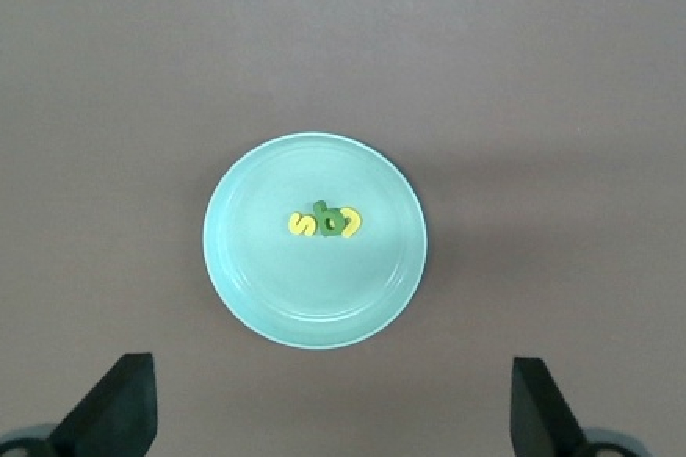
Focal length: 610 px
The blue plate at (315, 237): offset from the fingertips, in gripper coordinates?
Left by 4.4 cm, down by 6.3 cm, forward by 38.8 cm

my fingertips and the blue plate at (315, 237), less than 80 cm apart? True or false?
True

